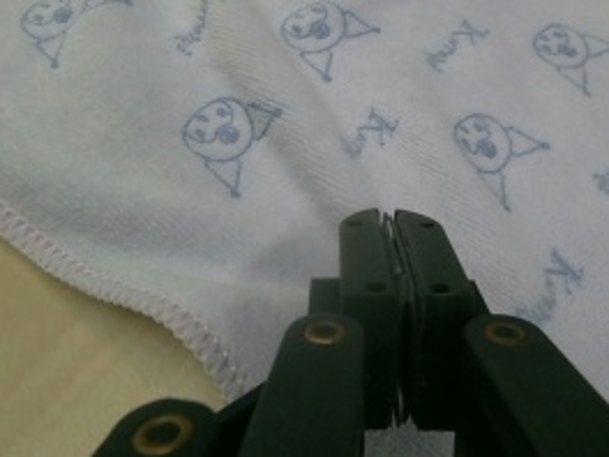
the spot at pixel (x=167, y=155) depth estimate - 12.6 cm
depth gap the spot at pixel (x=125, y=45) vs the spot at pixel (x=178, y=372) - 5.3 cm
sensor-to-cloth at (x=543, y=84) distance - 16.4 cm
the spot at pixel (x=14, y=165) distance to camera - 12.5 cm
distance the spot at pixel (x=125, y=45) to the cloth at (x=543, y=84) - 13.6 cm
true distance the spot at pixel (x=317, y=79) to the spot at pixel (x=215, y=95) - 3.2 cm
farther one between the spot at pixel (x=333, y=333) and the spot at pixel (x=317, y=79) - the spot at pixel (x=317, y=79)
